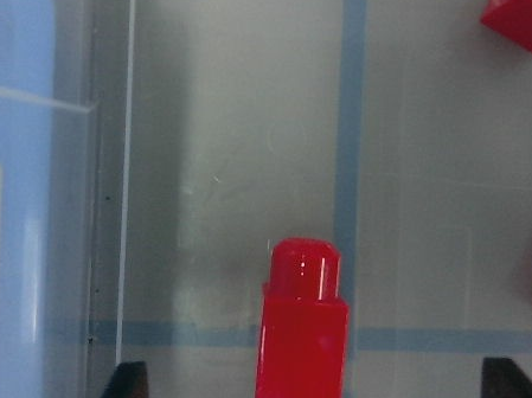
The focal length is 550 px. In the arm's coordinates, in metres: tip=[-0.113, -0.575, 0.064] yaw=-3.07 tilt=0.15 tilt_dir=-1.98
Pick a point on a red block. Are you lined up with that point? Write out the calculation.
Red block: pixel (301, 331)
Spot straight below the gripper: (298, 341)
Gap right in the image ≈ 0.001 m
Gap up in the image ≈ 0.003 m
Image right, in the arm's axes = (cos(yaw), sin(yaw)) = (cos(-3.07), sin(-3.07)) = (-0.997, -0.072)
Image up, in the arm's axes = (-sin(yaw), cos(yaw)) = (0.072, -0.997)
Move = gap right · image right + gap up · image up = 0.001 · (-0.997, -0.072) + 0.003 · (0.072, -0.997) = (-0.001, -0.003) m
Target = tip + move = (-0.113, -0.575) + (-0.001, -0.003) = (-0.114, -0.578) m
Length of the move = √((-0.001)² + (-0.003)²) = 0.003 m
Lined up (within 0.02 m)? 0.003 < 0.02, so yes
